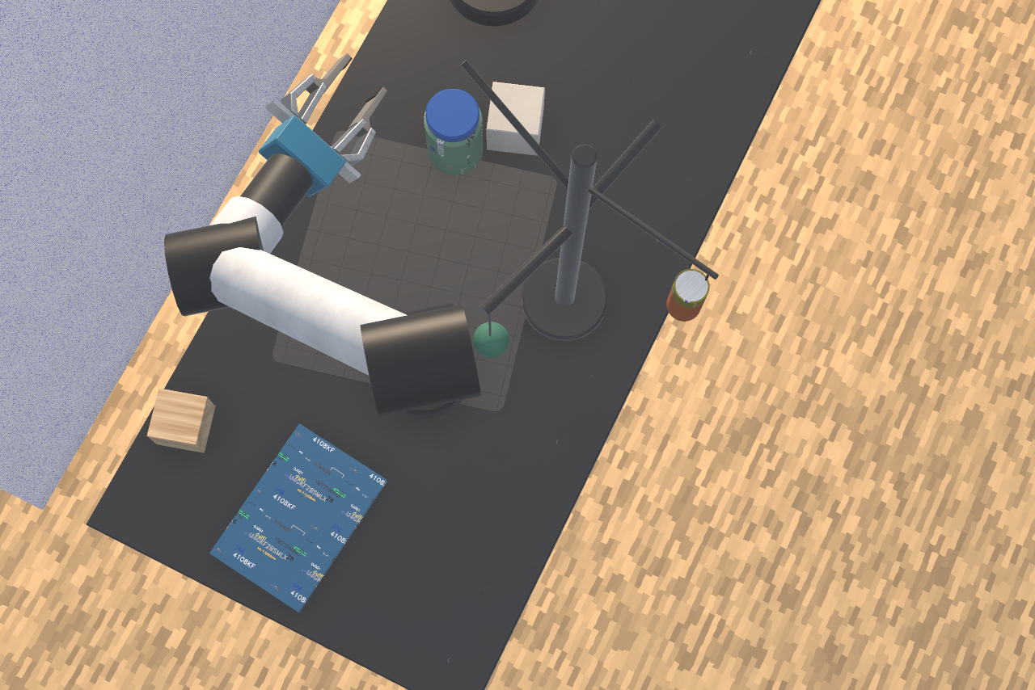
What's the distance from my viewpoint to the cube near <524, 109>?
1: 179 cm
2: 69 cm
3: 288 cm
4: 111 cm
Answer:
1
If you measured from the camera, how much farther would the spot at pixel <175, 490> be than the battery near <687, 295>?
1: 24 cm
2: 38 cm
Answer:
2
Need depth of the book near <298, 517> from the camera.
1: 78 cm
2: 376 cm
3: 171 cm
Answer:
3
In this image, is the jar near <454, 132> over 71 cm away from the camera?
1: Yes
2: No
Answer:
1
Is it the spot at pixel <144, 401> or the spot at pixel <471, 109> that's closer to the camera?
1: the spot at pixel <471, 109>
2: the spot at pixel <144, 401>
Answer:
1
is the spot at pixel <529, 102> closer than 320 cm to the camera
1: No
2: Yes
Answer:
2
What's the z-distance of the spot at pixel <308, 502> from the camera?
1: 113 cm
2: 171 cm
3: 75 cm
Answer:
2
